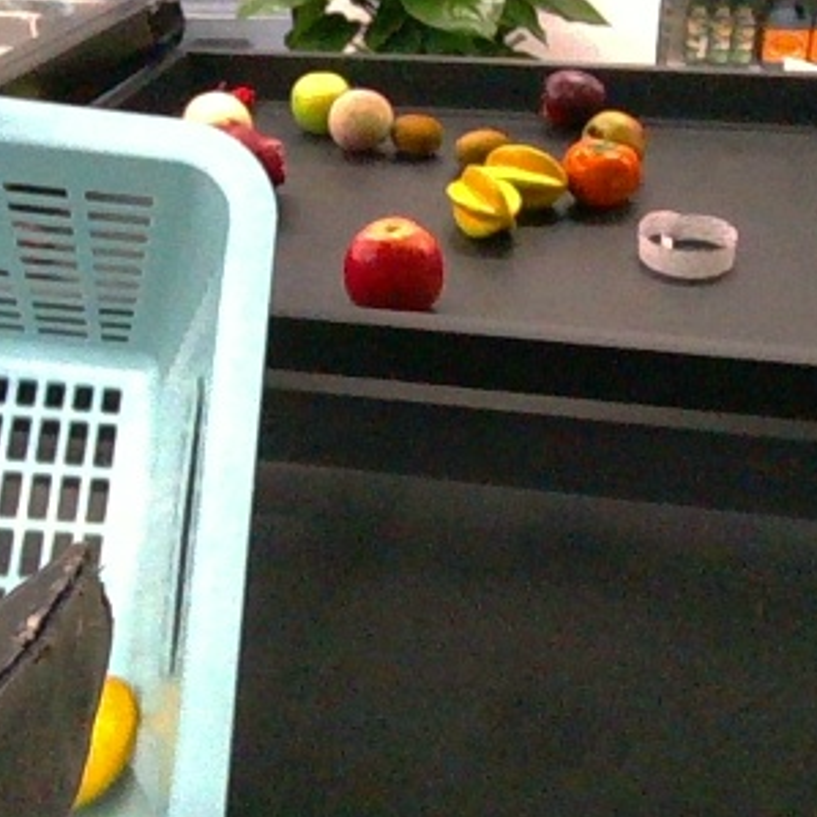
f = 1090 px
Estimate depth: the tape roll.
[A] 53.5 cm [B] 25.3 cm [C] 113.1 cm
[C]
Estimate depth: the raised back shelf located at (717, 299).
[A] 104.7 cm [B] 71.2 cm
[A]
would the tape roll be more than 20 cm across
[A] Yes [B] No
[B]
